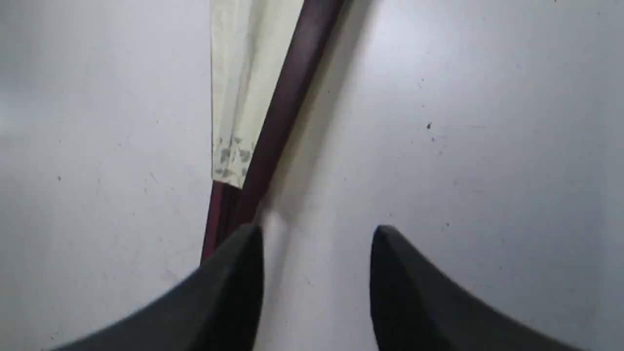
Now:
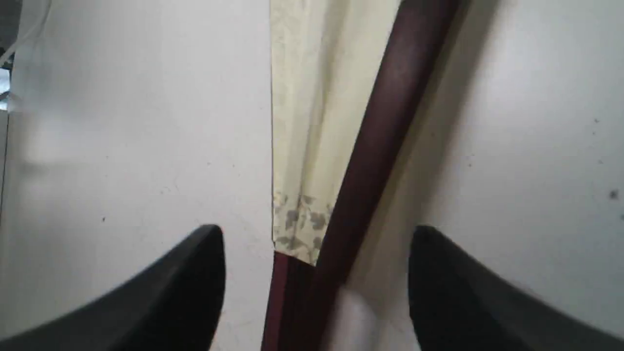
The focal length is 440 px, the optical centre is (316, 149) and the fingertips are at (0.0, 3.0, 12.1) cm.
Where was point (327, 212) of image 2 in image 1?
[251, 149]
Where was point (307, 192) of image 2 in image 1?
[237, 135]
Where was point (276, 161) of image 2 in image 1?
[214, 113]
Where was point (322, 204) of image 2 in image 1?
[248, 143]
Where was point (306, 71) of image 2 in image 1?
[238, 44]
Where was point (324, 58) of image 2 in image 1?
[251, 34]
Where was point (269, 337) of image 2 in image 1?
[208, 241]
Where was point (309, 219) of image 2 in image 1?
[238, 154]
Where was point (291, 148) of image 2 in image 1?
[225, 103]
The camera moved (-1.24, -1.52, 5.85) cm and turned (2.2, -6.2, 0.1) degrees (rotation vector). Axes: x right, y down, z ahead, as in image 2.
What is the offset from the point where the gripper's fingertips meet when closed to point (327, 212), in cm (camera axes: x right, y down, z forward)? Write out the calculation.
Same point in image 1: (251, 149)
Lens distortion: small
Corrected for the turn = (251, 149) rotated by (-2.2, 6.2, -0.1) degrees = (299, 166)
Disparity in y = 166 - 212 = -46 px
Pixels from centre = 166 - 149 = 17 px
Depth = (focal length · move down - pixels from centre · move ahead) / disparity = (440 · (-1.52) - 17 · 5.85) / (-46) = (-668.8 - 99.45) / (-46) = -768.25 / (-46) = 16.7 cm
Right of the camera = (x - centre x) · depth / focal length = (327 - 316) · 16.7 / 440 = 0.4 cm
Down from the camera = (y - centre y) · depth / focal length = (212 - 149) · 16.7 / 440 = 2.4 cm
From the fingertips = (right, down, depth) - fingertips = (0.4, 2.4, 16.7) - (0.0, 3.0, 12.1) = (0.4, -0.6, 4.6) cm
Between the fingers? no
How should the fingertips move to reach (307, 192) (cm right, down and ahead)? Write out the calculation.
Same point in image 1: (237, 135)
Lens distortion: small
Corrected for the turn = (237, 135) rotated by (-2.2, 6.2, -0.1) degrees = (285, 152)
Disparity in y = 152 - 192 = -40 px
Pixels from centre = 152 - 149 = 3 px
Depth = (focal length · move down - pixels from centre · move ahead) / disparity = (440 · (-1.52) - 3 · 5.85) / (-40) = (-668.8 - 17.55) / (-40) = -686.35 / (-40) = 17.2 cm
Right of the camera = (x - centre x) · depth / focal length = (307 - 316) · 17.2 / 440 = -0.4 cm
Down from the camera = (y - centre y) · depth / focal length = (192 - 149) · 17.2 / 440 = 1.7 cm
From the fingertips = (right, down, depth) - fingertips = (-0.4, 1.7, 17.2) - (0.0, 3.0, 12.1) = (-0.4, -1.3, 5.1) cm
Between the fingers? no
